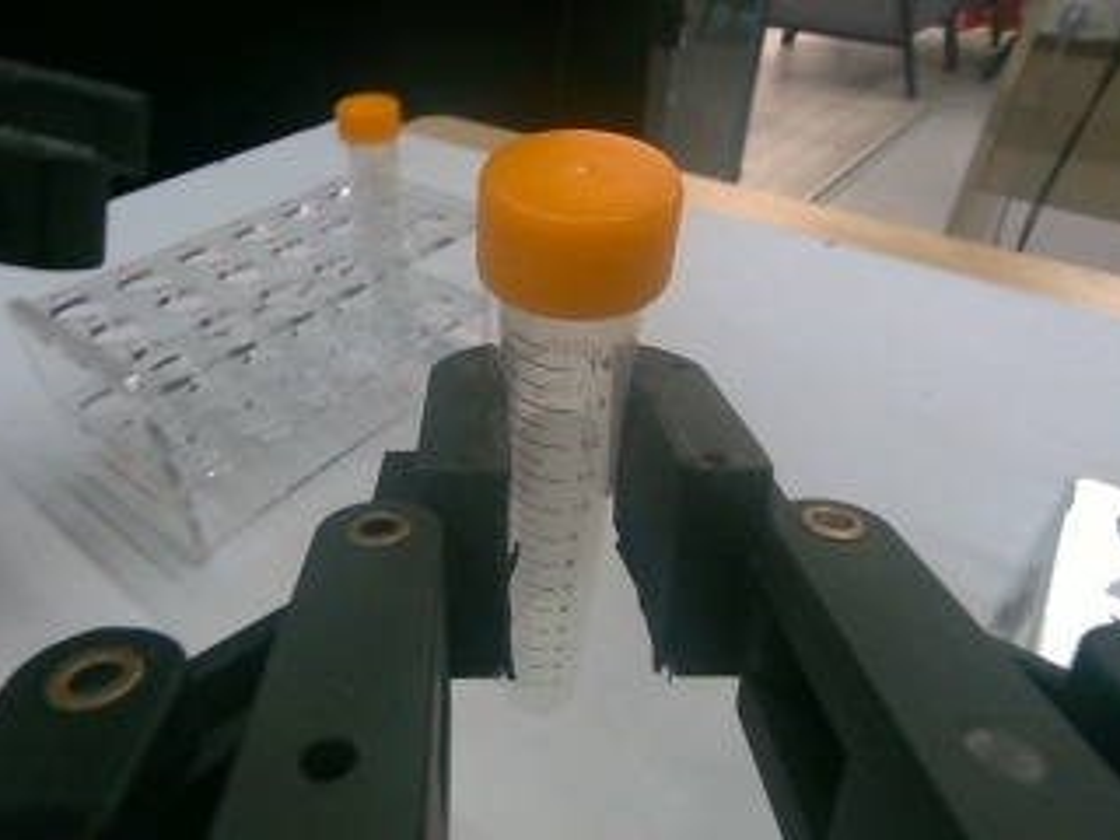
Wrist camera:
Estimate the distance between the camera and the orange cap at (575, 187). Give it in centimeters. 7.3 cm, roughly.
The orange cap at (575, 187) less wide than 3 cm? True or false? true
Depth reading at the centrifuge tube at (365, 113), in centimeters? I'd say 24.9 cm.
